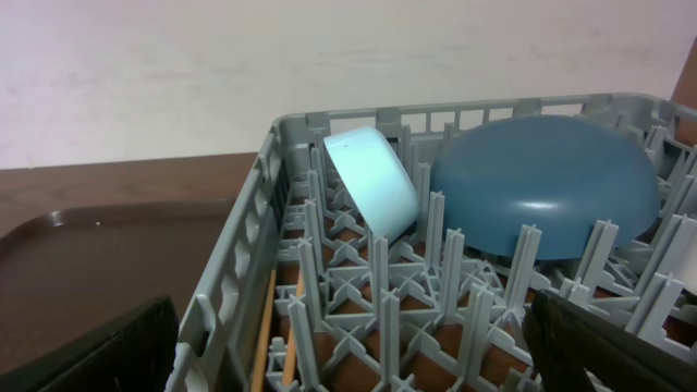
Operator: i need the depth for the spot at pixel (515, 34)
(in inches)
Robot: About 20.9 inches.
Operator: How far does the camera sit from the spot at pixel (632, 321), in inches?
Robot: About 8.7 inches.
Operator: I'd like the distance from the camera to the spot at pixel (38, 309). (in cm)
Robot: About 32.4 centimetres.
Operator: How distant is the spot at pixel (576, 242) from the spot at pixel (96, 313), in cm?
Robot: About 41.0 centimetres.
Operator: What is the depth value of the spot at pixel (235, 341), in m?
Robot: About 0.230 metres.
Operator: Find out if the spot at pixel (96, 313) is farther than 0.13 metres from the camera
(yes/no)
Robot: Yes.
